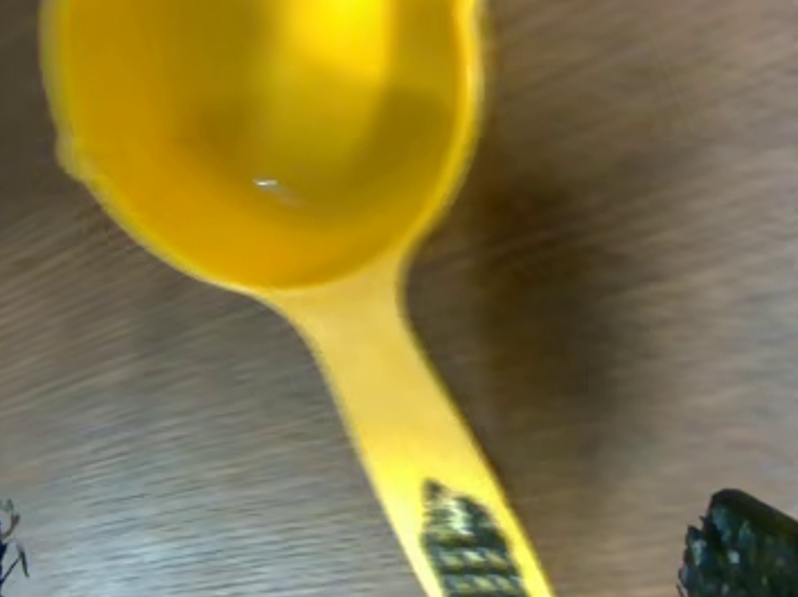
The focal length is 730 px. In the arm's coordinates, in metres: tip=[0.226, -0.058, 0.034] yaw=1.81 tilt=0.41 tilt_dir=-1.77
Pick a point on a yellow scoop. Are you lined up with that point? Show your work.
Yellow scoop: at (262, 16)
Going straight down, the gripper lands at: (448, 379)
Error right in the image ≈ -0.035 m
Error up in the image ≈ 0.065 m
Image right, in the arm's axes = (cos(yaw), sin(yaw)) = (cos(1.81), sin(1.81)) = (-0.237, 0.972)
Image up, in the arm's axes = (-sin(yaw), cos(yaw)) = (-0.972, -0.237)
Move = error right · image right + error up · image up = -0.035 · (-0.237, 0.972) + 0.065 · (-0.972, -0.237) = (-0.055, -0.049) m
New position = tip + move = (0.226, -0.058) + (-0.055, -0.049) = (0.171, -0.107) m
Distance to move = √((-0.055)² + (-0.049)²) = 0.074 m
Lined up (within 0.02 m)? 0.074 ≥ 0.02, so no
